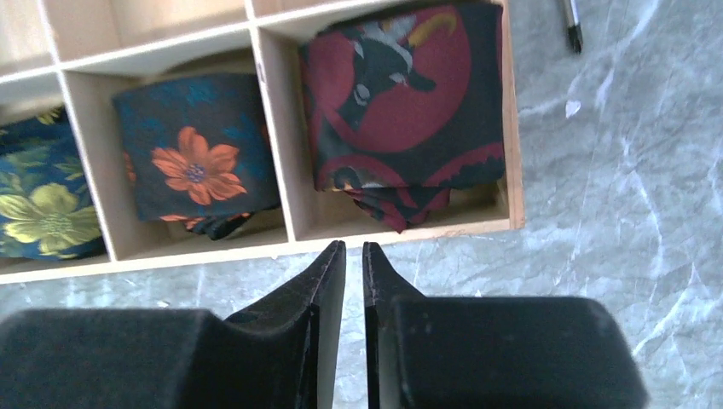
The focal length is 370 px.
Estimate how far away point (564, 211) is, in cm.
21.5
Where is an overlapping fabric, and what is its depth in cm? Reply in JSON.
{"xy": [400, 66], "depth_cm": 15.3}
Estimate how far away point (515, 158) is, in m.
0.167
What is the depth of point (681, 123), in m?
0.197
